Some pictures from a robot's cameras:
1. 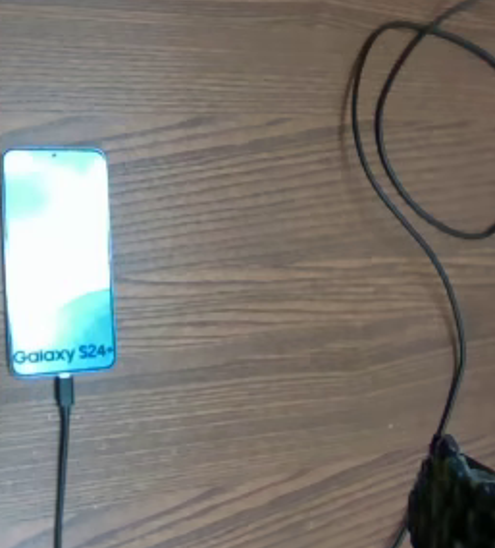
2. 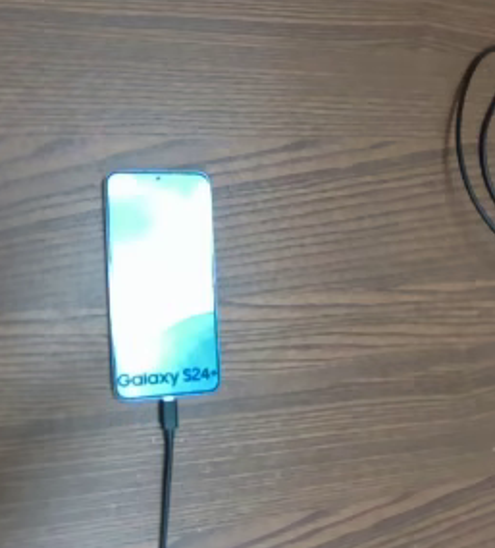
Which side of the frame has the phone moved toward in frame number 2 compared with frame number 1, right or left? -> right
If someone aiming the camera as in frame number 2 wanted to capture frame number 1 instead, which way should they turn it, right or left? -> right
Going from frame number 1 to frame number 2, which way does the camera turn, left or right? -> left
